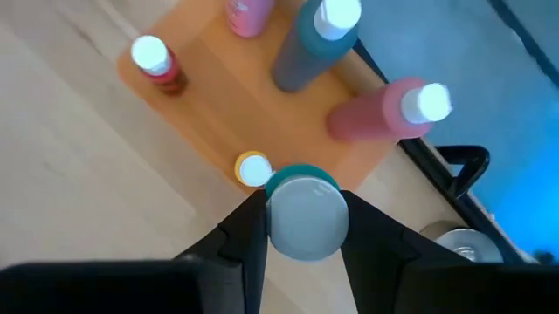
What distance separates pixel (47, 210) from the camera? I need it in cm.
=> 30.4 centimetres
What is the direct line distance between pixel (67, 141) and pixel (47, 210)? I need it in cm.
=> 7.7 centimetres
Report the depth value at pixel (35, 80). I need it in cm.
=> 30.0 centimetres
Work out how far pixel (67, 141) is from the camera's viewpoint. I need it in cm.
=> 30.6 centimetres
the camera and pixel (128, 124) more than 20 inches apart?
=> No
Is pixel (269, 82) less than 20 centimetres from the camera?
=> No
